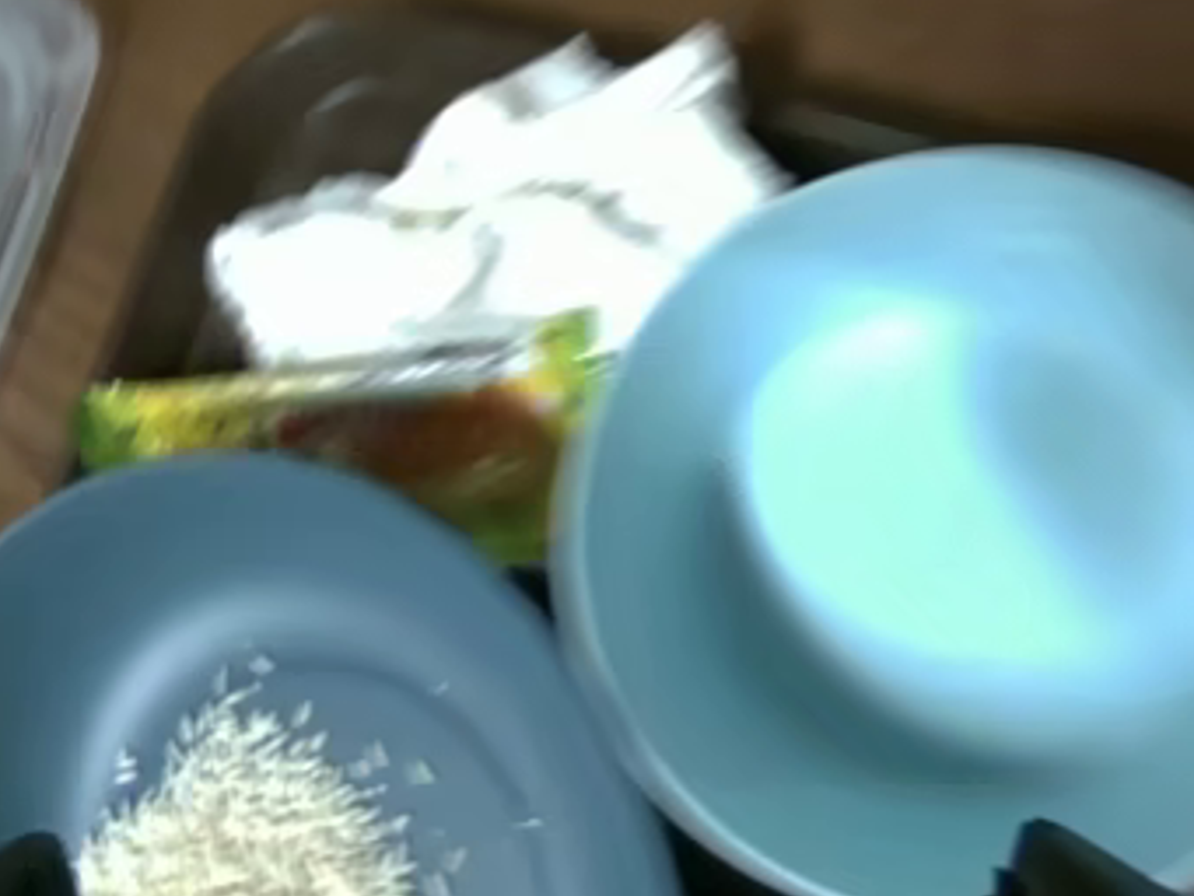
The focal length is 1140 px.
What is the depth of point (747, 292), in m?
0.194
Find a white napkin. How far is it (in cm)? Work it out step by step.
Pixel: (586, 169)
Endpoints: (258, 357), (738, 127)
Apparent size = sqrt((738 - 258)^2 + (357 - 127)^2) = 532 px
Actual size: about 11.2 cm
Depth = focal length * actual size / apparent size = 1140 * 11.2 / 532 = 24.0 cm
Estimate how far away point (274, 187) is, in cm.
28.4
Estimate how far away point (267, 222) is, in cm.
25.7
